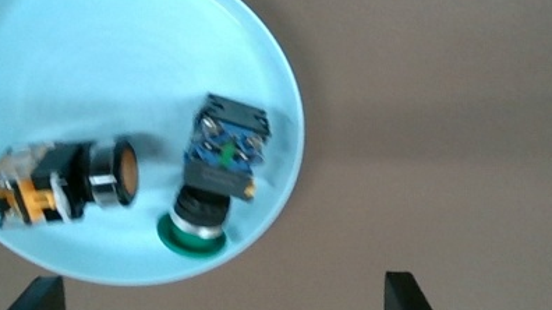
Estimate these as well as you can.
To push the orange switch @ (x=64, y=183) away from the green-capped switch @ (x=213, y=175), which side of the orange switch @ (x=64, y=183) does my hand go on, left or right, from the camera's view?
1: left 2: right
2
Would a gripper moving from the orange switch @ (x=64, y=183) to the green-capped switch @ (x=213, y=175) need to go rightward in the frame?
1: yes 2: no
1
